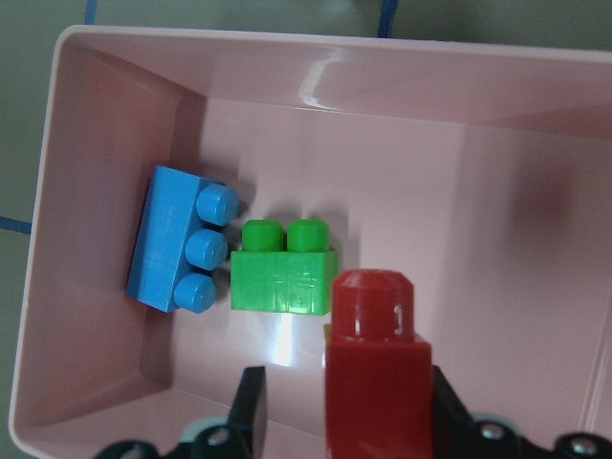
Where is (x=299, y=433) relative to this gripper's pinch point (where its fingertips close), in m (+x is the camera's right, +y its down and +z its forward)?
(-0.017, 0.083, 0.147)

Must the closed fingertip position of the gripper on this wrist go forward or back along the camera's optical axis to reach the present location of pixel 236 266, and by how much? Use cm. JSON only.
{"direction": "forward", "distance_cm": 12.6}

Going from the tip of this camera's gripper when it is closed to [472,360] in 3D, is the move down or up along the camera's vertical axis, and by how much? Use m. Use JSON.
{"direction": "down", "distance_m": 0.023}

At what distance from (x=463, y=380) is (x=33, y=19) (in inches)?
17.78

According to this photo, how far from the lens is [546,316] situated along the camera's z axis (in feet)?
0.851

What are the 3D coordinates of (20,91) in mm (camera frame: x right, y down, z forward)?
(-257, -123, 395)

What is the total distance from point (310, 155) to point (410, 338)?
18.5 centimetres

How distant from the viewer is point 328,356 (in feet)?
0.462

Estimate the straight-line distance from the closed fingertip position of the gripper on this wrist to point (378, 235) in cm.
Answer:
14.5

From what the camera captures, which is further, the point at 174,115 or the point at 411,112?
the point at 174,115

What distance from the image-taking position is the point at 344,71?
0.725 feet

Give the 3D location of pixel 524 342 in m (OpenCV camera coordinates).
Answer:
(0.128, 0.067, 0.264)

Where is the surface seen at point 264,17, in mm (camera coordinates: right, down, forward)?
(-31, -151, 317)

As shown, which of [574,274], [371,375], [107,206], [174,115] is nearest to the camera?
[371,375]

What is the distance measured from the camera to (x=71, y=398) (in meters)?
0.289

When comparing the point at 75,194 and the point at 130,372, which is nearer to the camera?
the point at 75,194

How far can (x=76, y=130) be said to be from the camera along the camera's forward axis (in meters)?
0.263

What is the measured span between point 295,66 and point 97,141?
0.137m

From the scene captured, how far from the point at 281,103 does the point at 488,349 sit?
207 mm

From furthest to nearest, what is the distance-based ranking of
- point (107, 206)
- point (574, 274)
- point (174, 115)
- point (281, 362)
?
point (174, 115)
point (281, 362)
point (107, 206)
point (574, 274)

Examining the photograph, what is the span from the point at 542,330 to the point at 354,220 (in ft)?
0.427

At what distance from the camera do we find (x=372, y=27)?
0.959ft

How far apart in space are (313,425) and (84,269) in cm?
18.5

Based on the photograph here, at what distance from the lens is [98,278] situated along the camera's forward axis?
0.972ft

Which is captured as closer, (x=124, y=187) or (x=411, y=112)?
(x=411, y=112)

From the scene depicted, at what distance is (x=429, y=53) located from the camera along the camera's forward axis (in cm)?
18.2

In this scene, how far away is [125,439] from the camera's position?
275mm
